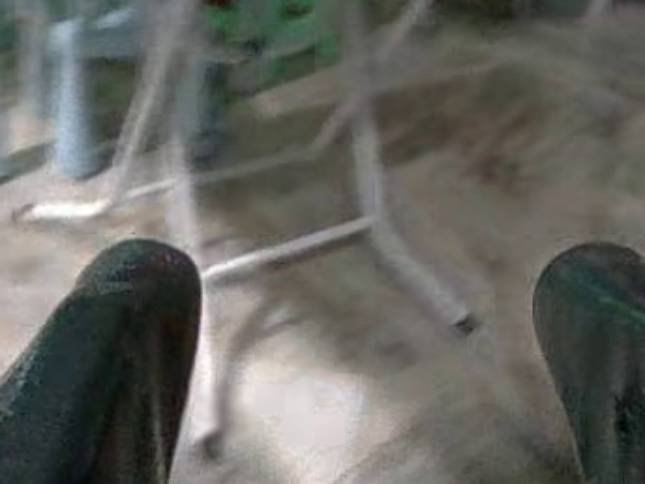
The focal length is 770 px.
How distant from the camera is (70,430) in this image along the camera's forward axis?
0.062 m

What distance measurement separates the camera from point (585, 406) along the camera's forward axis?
87 mm

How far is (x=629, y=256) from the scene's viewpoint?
0.297 ft

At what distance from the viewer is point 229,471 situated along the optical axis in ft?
3.227

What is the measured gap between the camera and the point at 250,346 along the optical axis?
1.152 meters

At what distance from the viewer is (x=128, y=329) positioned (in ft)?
0.245

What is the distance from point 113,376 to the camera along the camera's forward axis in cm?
6.8

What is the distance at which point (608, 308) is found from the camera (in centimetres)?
8.2
